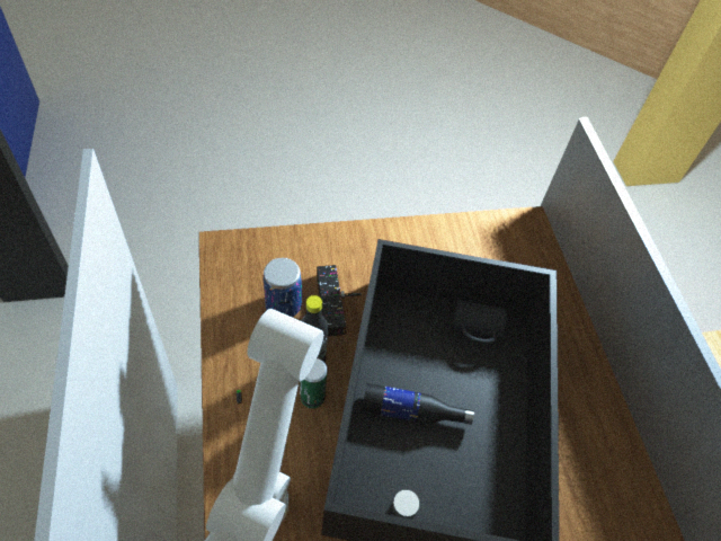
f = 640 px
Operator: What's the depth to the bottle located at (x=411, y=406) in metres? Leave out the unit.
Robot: 1.33
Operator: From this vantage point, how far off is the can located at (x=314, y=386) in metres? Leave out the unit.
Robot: 1.28
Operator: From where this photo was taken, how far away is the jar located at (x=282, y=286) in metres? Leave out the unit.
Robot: 1.39
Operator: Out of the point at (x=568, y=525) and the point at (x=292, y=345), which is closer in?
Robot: point at (x=292, y=345)
